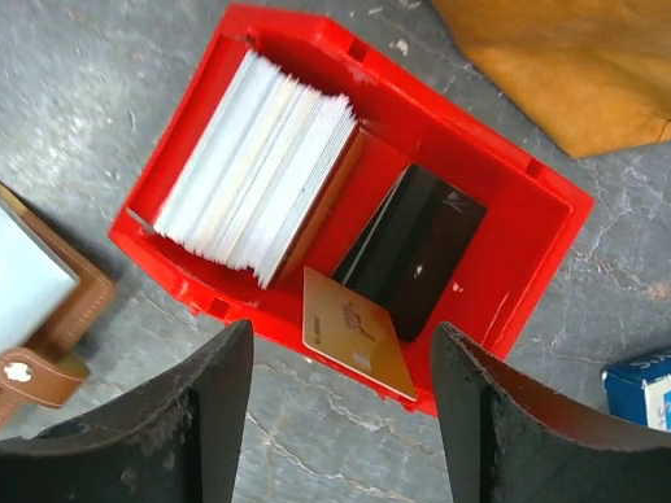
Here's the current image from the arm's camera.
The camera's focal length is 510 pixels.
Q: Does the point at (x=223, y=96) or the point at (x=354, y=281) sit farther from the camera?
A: point at (x=354, y=281)
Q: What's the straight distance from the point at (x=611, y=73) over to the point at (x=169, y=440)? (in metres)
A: 0.272
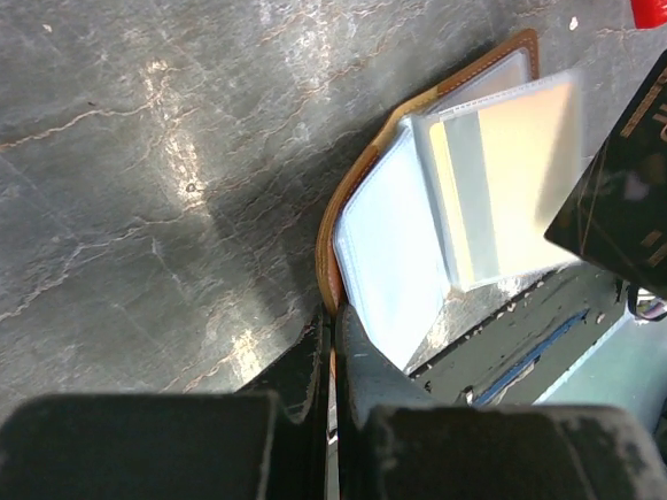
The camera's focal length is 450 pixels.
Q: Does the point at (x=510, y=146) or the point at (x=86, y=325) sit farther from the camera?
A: point at (x=510, y=146)
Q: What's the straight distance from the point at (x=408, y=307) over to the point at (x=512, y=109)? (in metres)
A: 0.084
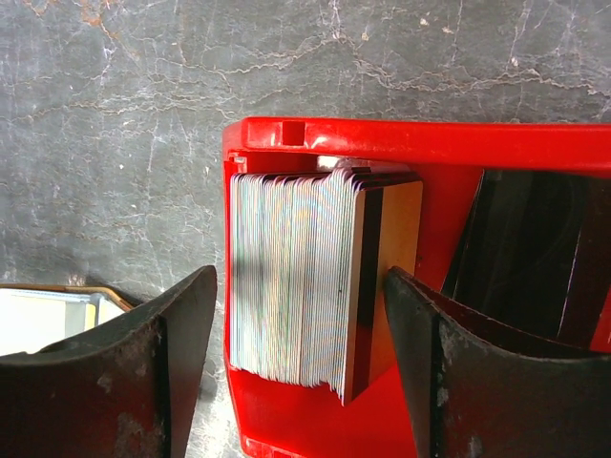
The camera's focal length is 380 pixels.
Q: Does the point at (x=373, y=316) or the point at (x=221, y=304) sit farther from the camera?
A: point at (x=221, y=304)
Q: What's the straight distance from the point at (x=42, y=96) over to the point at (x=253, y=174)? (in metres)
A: 0.206
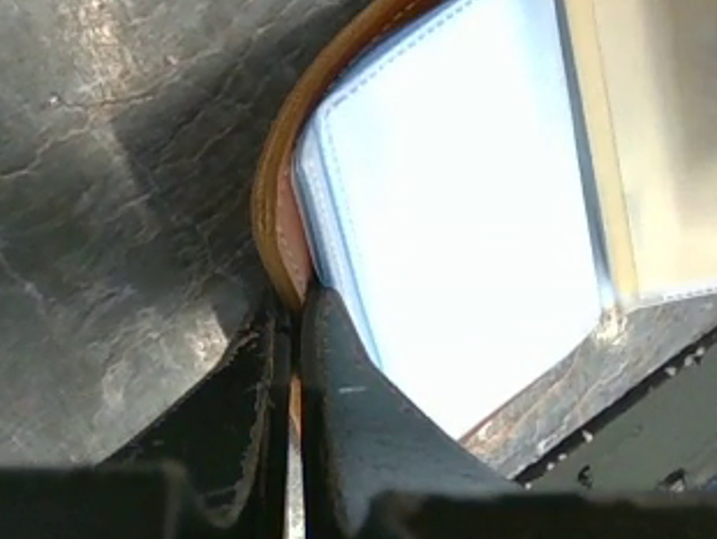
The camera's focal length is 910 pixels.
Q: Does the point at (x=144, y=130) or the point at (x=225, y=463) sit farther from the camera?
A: point at (x=144, y=130)
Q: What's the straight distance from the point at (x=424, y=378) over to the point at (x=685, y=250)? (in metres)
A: 0.060
